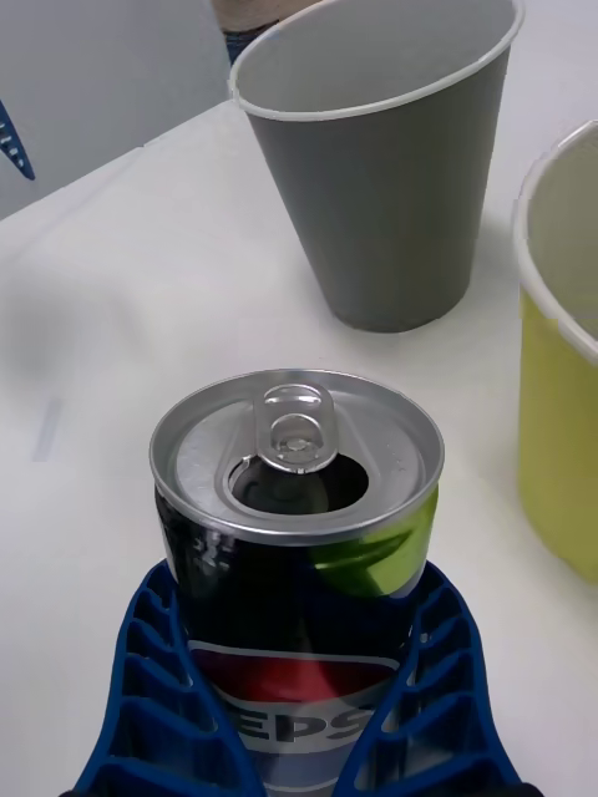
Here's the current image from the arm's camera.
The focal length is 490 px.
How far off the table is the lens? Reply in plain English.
The camera is at 14.2 inches.
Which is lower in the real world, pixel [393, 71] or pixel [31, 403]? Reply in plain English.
Pixel [31, 403] is lower.
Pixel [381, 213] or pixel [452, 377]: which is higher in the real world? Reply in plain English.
It's pixel [381, 213].
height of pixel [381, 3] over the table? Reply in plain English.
Its height is 8.7 inches.
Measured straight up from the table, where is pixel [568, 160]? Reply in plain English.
Its height is 8.7 inches.
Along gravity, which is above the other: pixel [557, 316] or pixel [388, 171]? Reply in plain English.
It's pixel [557, 316].
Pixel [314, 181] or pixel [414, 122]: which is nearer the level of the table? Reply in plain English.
Pixel [314, 181] is lower.
